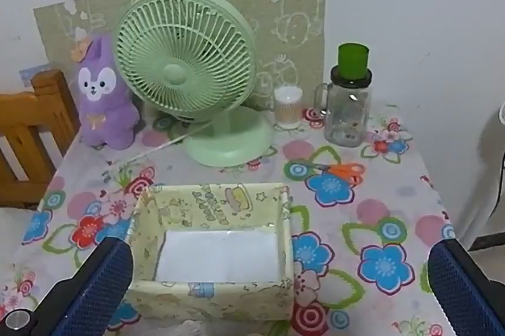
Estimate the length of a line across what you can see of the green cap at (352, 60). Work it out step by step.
Physical size ≈ 6.4 cm
Opposite edges: (351, 80), (354, 42)
Apparent size = √((354 − 351)² + (80 − 42)²) = 38 px
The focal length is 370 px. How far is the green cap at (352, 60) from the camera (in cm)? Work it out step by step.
Depth = focal length × physical size / apparent size = 370 × 6.4 / 38 = 62.3 cm
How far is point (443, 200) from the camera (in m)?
1.023
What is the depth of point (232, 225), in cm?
51.1
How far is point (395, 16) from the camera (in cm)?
67.4
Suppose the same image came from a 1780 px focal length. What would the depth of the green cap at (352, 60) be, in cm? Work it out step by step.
Depth = focal length × physical size / apparent size = 1780 × 6.4 / 38 = 299.8 cm
